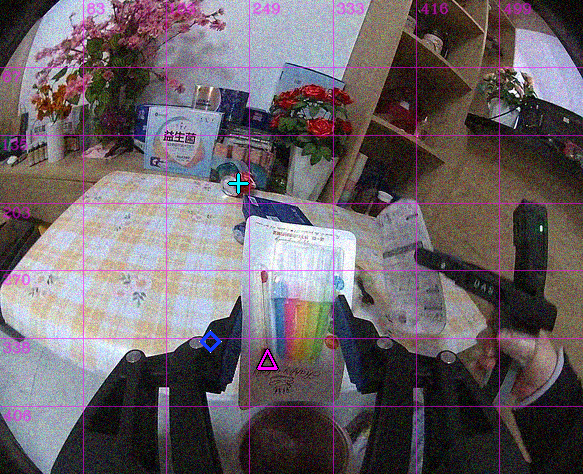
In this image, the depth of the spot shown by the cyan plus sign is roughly 0.578 metres.
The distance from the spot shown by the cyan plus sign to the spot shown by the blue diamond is 0.547 metres.
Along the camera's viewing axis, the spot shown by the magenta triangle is 0.115 metres out.
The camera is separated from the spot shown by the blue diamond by 0.078 metres.
